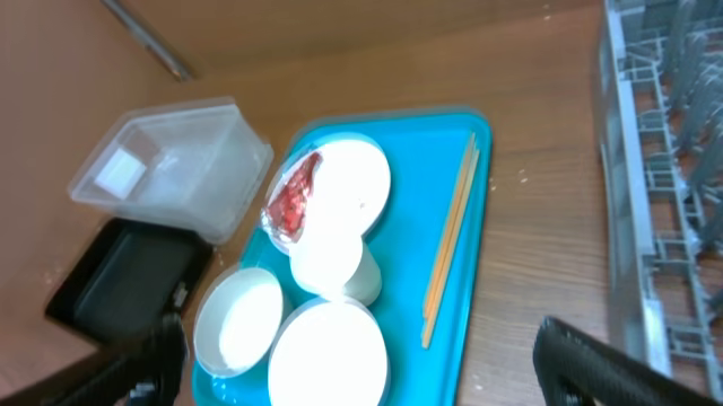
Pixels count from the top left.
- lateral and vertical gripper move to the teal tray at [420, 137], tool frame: 8.2 cm right / 5.7 cm down
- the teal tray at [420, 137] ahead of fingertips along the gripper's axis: 42.2 cm
